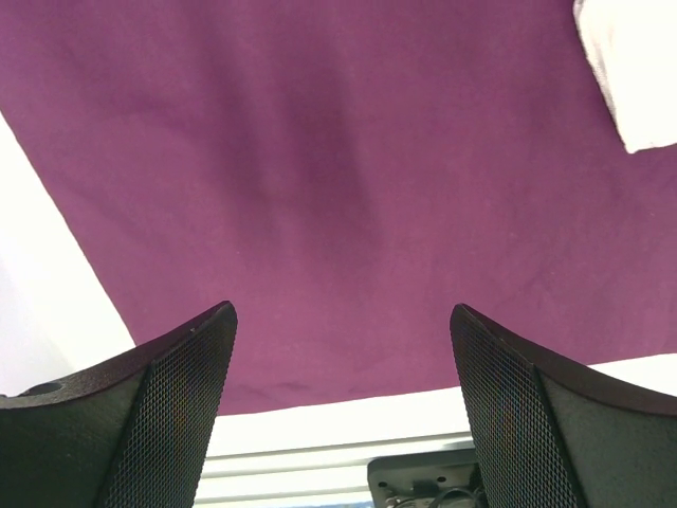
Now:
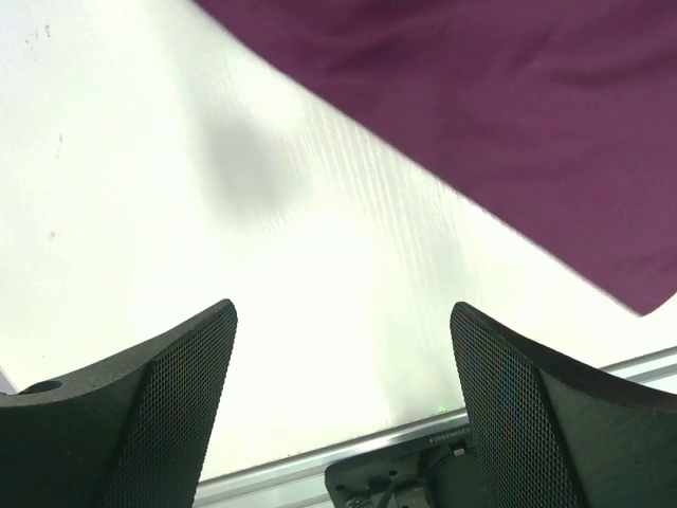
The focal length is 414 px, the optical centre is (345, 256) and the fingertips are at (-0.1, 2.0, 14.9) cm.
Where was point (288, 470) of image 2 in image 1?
[329, 457]
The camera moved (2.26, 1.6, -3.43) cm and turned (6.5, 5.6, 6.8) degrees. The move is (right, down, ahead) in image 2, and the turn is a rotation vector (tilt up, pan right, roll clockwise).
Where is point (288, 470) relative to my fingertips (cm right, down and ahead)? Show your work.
Match in image 1: (329, 457)
Lens distortion: small
With the camera's turn undone = (329, 457) rotated by (-6.5, -5.6, -6.8) degrees = (315, 523)
Shift in y = 523 - 470 = 53 px
Pixels from centre = 523 - 256 = 267 px
Depth = (focal length * move down - pixels from centre * move ahead) / shift = (414 * 1.6 - 267 * (-3.43)) / 53 = (662.4 - (-915.81)) / 53 = 1578.21 / 53 = 29.8 cm
Right of the camera = (x - centre x) * depth / focal length = (288 - 345) * 29.8 / 414 = -4.1 cm
Down from the camera = (y - centre y) * depth / focal length = (470 - 256) * 29.8 / 414 = 15.4 cm
From the fingertips = (right, down, depth) - fingertips = (-4.1, 15.4, 29.8) - (-0.1, 2.0, 14.9) = (-4.0, 13.4, 14.9) cm
Between the fingers? no
